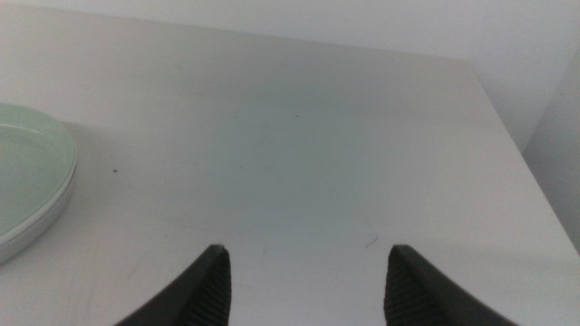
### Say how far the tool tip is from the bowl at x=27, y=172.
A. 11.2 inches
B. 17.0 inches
A

